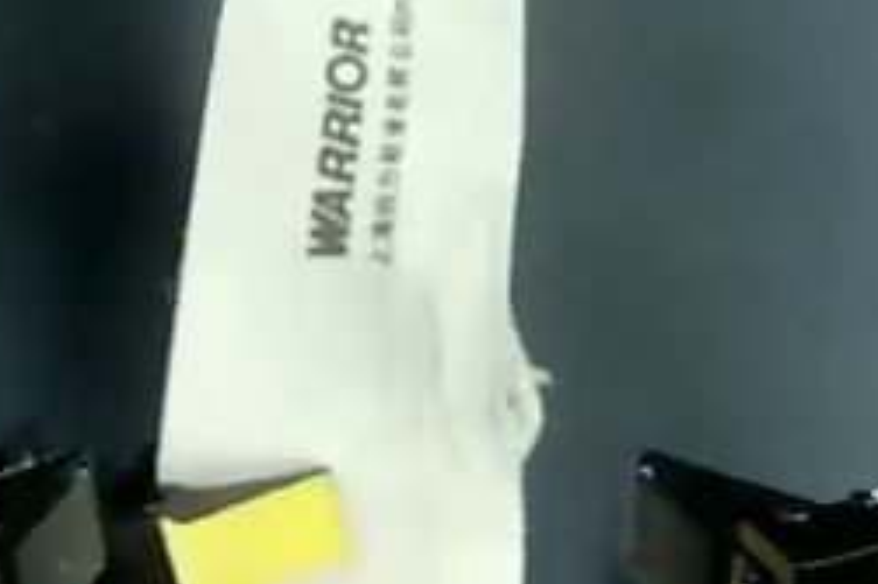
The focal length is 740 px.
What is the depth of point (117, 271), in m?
0.326
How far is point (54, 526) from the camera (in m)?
0.085
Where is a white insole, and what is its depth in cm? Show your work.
Position in the image: (344, 298)
Edges: (175, 316), (520, 349)
Apparent size = sqrt((520 - 175)^2 + (349 - 316)^2) = 347 px
Physical size ≈ 7.3 cm
Depth = focal length * physical size / apparent size = 740 * 7.3 / 347 = 15.6 cm
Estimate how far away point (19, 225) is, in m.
0.324
